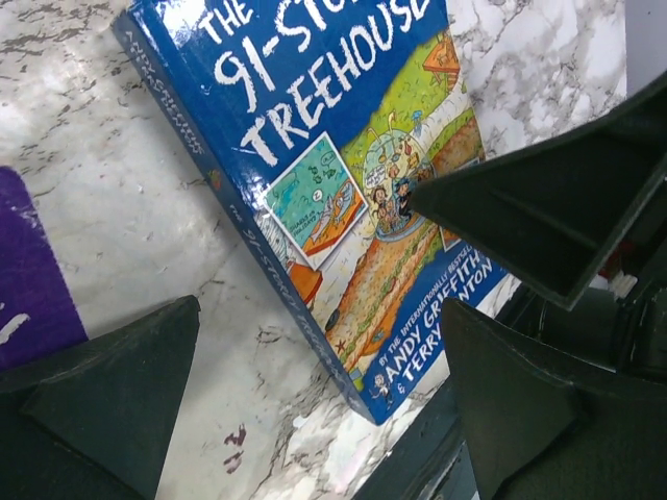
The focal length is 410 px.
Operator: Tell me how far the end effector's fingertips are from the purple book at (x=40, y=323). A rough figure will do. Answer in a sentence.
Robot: The gap from the gripper tips to the purple book at (x=40, y=323) is around 3 in.
